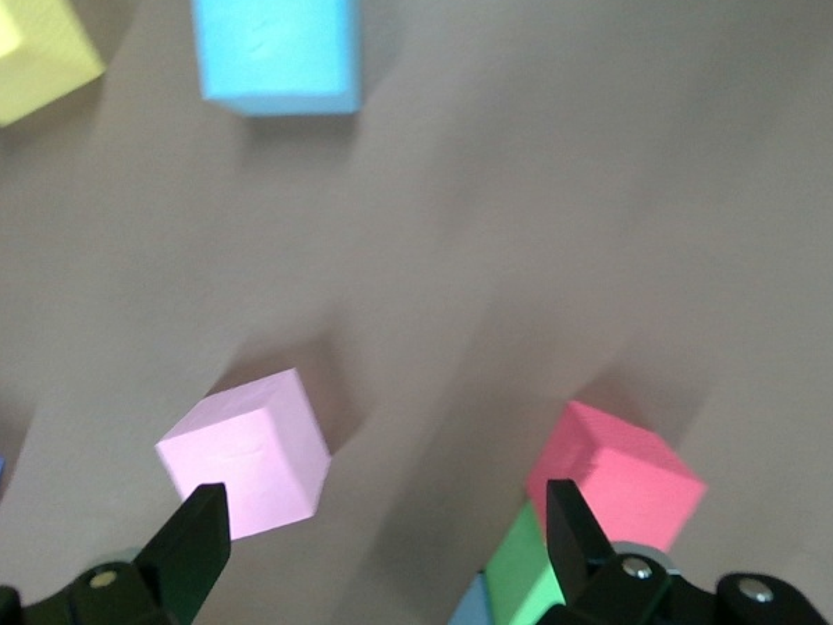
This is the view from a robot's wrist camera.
Question: If a spotlight sweeping sideways lit the pink block at (248, 451) first and then the red block at (613, 479), which way was it moving, left or right?
Answer: right

Question: From the camera's angle, does the red block at (613, 479) head right if it's pushed at the pink block at (248, 451)?
Answer: no

